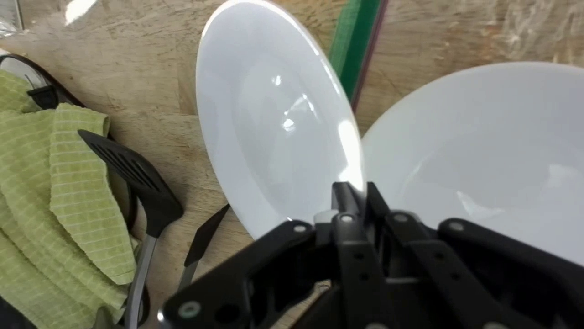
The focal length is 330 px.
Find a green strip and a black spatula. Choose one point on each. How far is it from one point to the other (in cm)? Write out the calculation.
Green strip: at (358, 50), depth ≈ 20.2 cm
Black spatula: at (146, 183), depth ≈ 29.5 cm
Offset across the image ≈ 18.9 cm
Depth offset = 29.5 − 20.2 = 9.3 cm
Total distance = √(offset across the image² + depth offset²) = √(18.9² + 9.3²) = 21.1 cm
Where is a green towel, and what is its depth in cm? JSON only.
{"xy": [68, 196], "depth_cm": 32.0}
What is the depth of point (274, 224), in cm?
23.4
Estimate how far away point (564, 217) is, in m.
0.162
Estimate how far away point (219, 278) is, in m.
0.095
